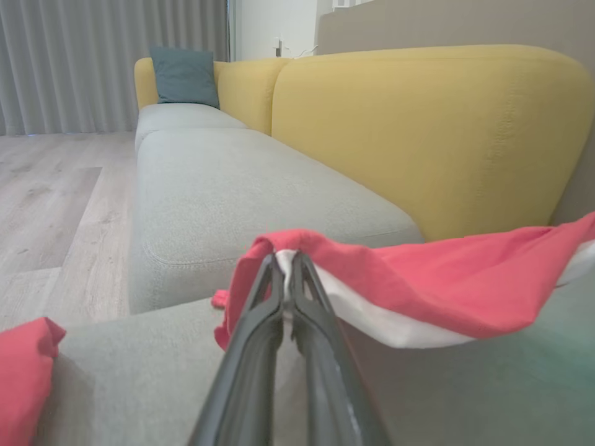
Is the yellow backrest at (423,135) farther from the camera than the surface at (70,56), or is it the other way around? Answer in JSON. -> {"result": "surface at (70,56)"}
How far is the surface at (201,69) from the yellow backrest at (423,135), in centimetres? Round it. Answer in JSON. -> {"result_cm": 224}
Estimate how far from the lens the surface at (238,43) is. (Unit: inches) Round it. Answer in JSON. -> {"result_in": 113}
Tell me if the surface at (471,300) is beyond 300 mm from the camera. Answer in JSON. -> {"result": false}
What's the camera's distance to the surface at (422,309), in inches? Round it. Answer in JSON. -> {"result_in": 5}
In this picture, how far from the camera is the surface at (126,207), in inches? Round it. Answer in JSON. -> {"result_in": 55}
